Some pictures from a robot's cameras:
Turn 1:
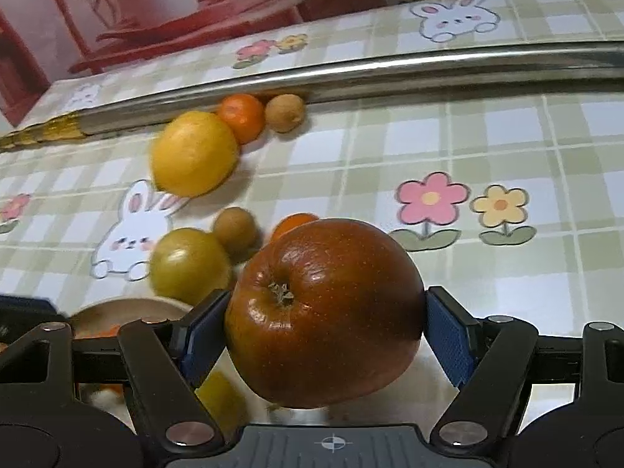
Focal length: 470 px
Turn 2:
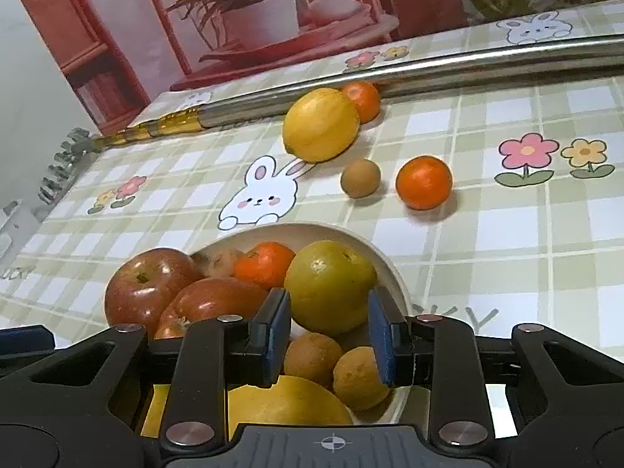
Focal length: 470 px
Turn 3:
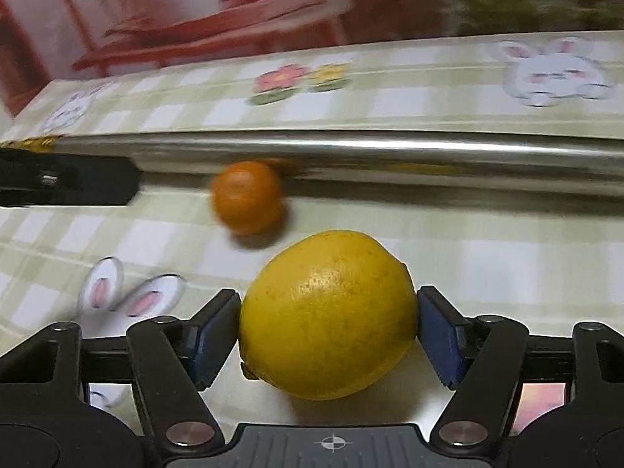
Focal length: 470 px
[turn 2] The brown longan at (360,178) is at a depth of 31.9 cm.
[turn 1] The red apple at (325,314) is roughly 5.8 cm across.
